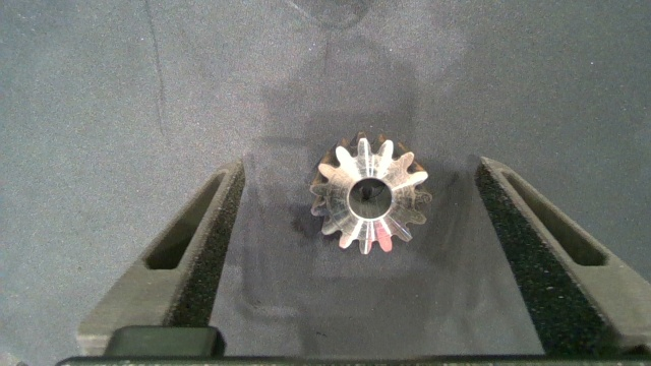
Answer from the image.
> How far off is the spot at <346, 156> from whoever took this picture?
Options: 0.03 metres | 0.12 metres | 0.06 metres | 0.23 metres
0.12 metres
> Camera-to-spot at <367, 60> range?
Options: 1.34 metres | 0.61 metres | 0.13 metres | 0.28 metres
0.13 metres
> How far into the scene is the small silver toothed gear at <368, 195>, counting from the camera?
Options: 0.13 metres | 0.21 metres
0.13 metres
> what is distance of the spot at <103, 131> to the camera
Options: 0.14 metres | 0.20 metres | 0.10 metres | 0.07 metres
0.14 metres
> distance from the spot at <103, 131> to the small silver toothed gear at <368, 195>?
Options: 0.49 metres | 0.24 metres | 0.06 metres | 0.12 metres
0.12 metres
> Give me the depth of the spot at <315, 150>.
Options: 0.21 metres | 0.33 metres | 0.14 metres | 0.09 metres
0.14 metres
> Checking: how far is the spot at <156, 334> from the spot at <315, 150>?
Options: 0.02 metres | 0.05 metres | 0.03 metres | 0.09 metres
0.09 metres
